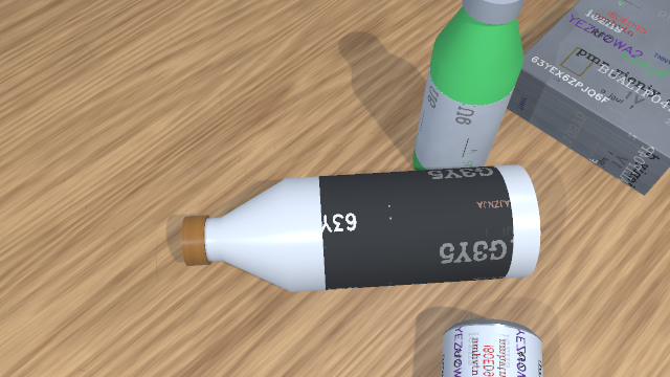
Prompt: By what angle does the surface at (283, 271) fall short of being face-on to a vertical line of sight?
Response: 69°

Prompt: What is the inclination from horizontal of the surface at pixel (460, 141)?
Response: 90°

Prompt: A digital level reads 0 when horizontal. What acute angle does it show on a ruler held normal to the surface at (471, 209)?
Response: 76°

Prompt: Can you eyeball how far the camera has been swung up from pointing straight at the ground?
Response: 31°

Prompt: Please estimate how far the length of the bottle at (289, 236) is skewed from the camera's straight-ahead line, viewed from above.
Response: 87°

